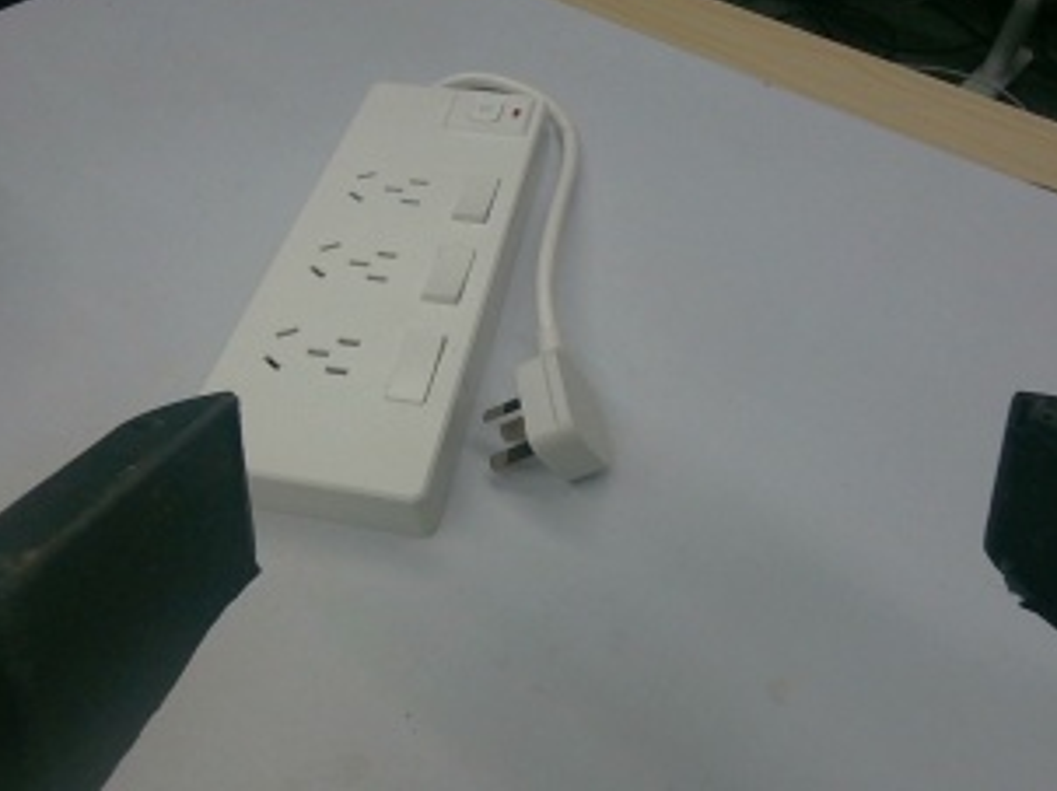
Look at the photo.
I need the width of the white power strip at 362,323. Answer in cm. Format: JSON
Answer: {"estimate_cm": 9.0}
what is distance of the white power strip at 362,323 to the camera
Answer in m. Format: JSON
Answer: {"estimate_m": 0.273}
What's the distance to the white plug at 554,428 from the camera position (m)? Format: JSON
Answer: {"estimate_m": 0.235}
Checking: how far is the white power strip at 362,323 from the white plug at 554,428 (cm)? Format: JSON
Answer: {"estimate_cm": 8.6}
